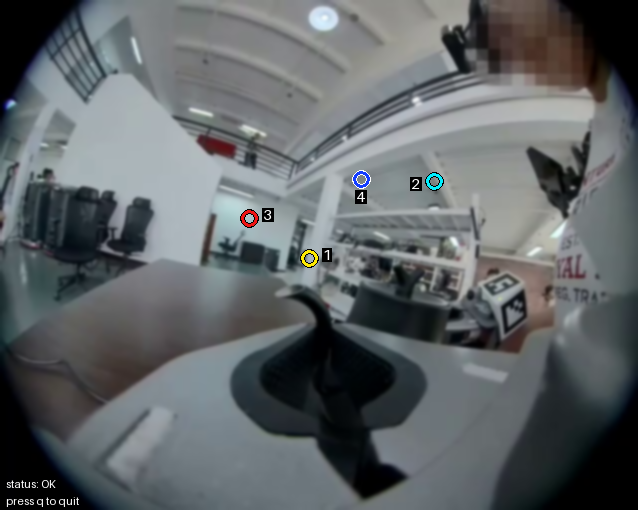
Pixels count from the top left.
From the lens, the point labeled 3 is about 4.68m away.
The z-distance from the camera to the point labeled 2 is 2.03m.
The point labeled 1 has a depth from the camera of 2.44m.
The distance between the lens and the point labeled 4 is 2.79m.
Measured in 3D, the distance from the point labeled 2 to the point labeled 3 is 5.06m.
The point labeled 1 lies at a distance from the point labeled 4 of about 1.94m.
